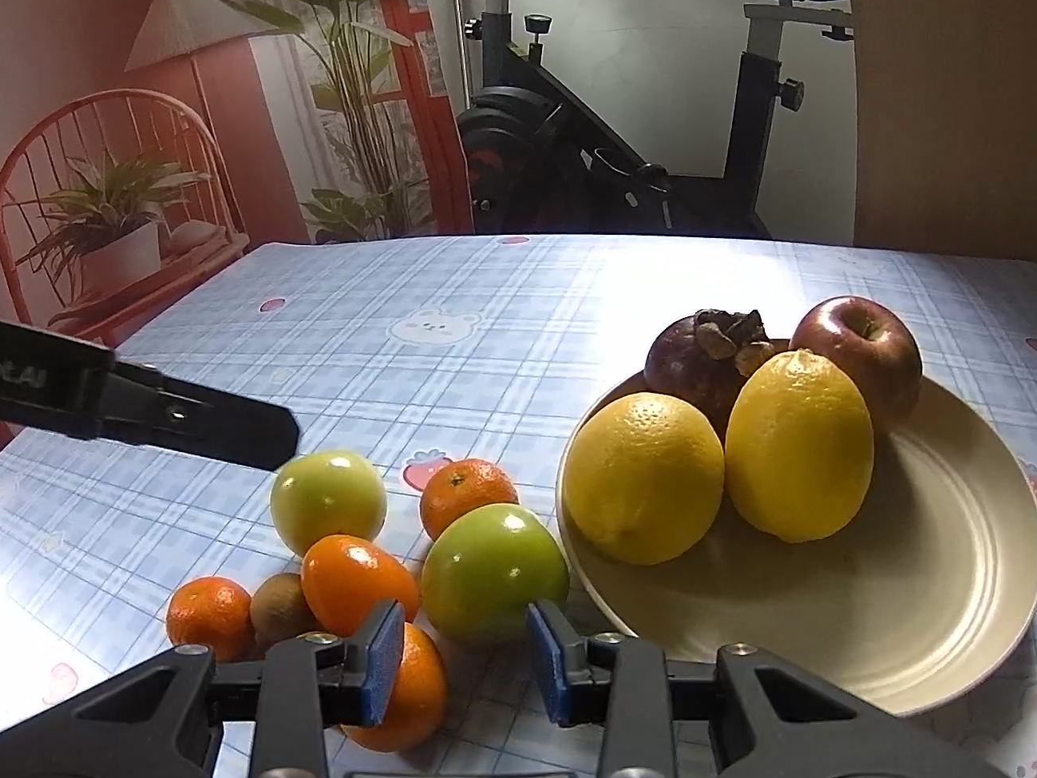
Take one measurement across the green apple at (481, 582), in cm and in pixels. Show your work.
True size ≈ 4.2 cm
Opposite edges: (431, 623), (547, 531)
Apparent size = √((547 − 431)² + (623 − 531)²) = 148 px
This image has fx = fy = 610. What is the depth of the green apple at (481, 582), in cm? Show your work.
Distance = focal length × true size / apparent size = 610 × 4.2 / 148 = 17.3 cm
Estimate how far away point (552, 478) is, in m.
0.248
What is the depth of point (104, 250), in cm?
76.9
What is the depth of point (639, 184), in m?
0.771
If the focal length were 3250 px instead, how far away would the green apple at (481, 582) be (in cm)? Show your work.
Distance = focal length × true size / apparent size = 3250 × 4.2 / 148 = 92.2 cm
